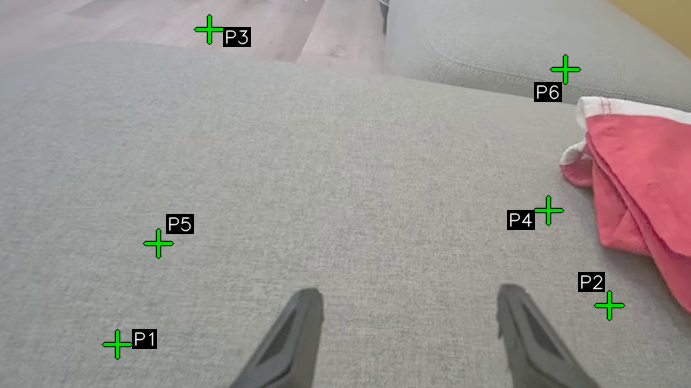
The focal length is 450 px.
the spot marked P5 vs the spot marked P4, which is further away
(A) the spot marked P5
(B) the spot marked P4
(B)
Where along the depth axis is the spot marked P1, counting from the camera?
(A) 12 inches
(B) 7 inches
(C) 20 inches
(B)
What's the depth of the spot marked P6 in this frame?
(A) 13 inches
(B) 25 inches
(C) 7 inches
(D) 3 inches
(B)
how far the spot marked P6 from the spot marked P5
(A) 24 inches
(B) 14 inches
(A)
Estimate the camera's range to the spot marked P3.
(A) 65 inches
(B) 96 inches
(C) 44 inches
(A)
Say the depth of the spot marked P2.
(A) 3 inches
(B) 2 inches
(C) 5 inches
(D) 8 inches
(D)
